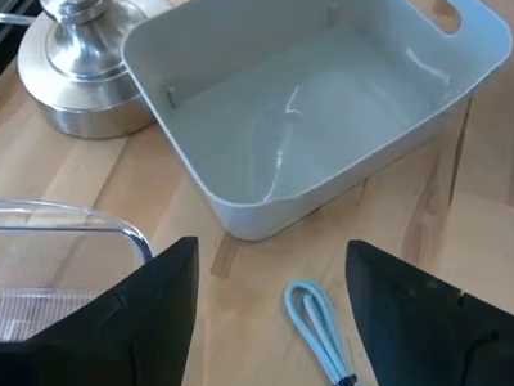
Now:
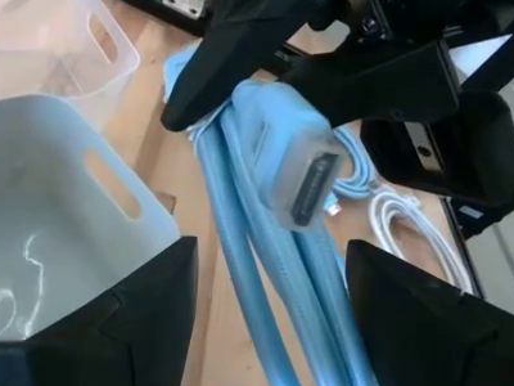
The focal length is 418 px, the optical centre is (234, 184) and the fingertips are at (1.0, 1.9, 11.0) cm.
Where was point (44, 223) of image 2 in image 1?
[358, 53]
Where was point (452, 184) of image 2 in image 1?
out of view
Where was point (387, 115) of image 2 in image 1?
out of view
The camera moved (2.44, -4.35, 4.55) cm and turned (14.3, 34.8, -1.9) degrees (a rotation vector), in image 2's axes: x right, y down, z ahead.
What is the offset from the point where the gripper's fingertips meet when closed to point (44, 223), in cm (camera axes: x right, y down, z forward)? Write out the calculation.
In image 1: (358, 53)
Lens distortion: small
Corrected for the turn = (358, 53) rotated by (-14.3, -34.8, 1.9) degrees = (97, 164)
Shift in y = 164 − 223 = -59 px
Pixels from centre = 164 − 184 = -20 px
Depth = (focal length × move down − pixels from centre × move ahead) / shift = (418 × (-4.35) − (-20) × 4.55) / (-59) = (-1818.3 − (-91)) / (-59) = -1727.3 / (-59) = 29.3 cm
Right of the camera ≈ -13.5 cm
Down from the camera ≈ 2.8 cm
Offset = (right, down, depth) − fingertips = (-13.5, 2.8, 29.3) − (1.0, 1.9, 11.0) = (-14.5, 0.9, 18.3) cm
Between the fingers? no
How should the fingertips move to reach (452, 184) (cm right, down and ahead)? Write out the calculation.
In image 1: out of view, so can't triangulate
Depth by eye ≈ 17.2 cm
Right of the camera = (x − centre x) × depth / focal length = (452 − 234) × 17.2 / 418 = 9.0 cm
Down from the camera = (y − centre y) × depth / focal length = (184 − 184) × 17.2 / 418 = 0.0 cm
Offset = (right, down, depth) − fingertips = (9.0, 0.0, 17.2) − (1.0, 1.9, 11.0) = (8.0, -1.9, 6.2) cm
Between the fingers? no
